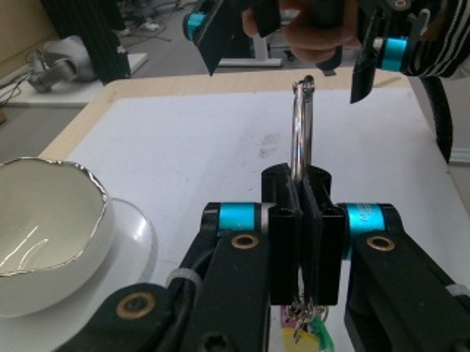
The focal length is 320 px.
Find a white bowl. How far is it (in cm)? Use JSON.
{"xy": [33, 214], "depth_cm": 30.7}
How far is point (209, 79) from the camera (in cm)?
63.0
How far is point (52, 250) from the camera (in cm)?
31.3
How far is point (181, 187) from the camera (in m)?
0.39
